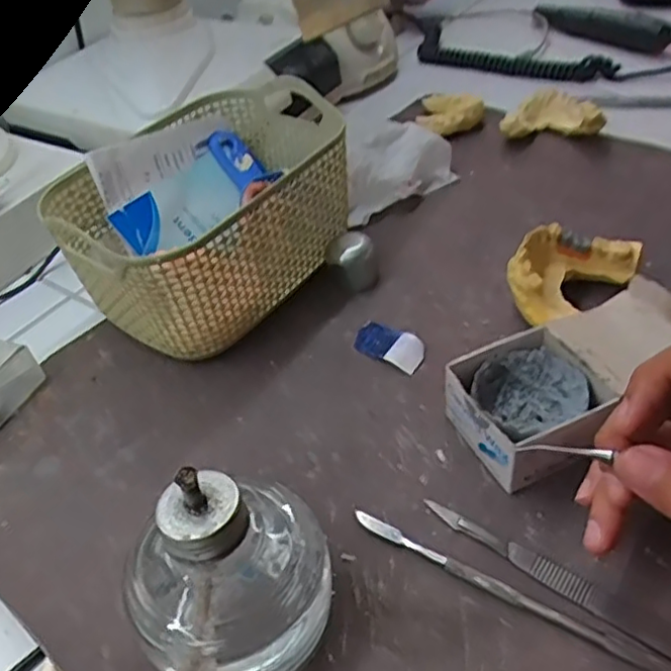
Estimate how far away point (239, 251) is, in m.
0.357
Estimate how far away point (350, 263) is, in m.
0.391
